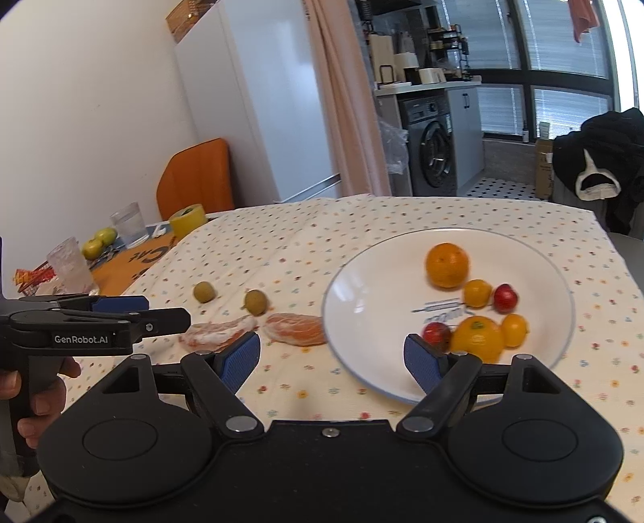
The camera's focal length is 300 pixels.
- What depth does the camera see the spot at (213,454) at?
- The depth is 4.6 centimeters.
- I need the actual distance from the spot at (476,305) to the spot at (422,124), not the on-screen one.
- I'd say 162.4 centimeters.
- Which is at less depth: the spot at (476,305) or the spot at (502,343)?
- The spot at (502,343) is closer to the camera.
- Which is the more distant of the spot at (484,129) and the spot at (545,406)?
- The spot at (484,129) is farther.
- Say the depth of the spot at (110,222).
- Maybe 106.4 centimeters.
